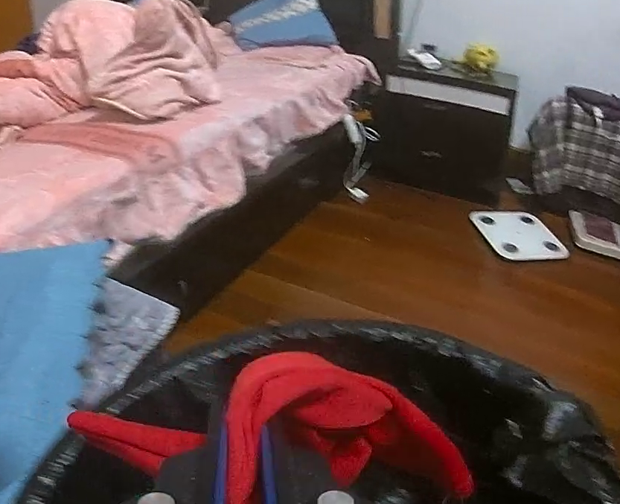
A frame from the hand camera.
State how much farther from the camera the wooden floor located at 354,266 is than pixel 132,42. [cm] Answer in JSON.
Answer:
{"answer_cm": 35}
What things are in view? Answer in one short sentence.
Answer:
I can see a bed with pink bedding, a blue pillow, a dark nightstand with a yellow object on it, a white scale on a wooden floor, a red cloth and a black bin liner.
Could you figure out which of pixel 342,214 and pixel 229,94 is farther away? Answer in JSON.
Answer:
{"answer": "pixel 342,214"}
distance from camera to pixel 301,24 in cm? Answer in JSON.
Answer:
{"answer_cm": 174}
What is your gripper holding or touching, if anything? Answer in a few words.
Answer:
A red cloth
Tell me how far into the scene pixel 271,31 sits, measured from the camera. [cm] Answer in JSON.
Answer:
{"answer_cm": 176}
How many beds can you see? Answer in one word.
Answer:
One
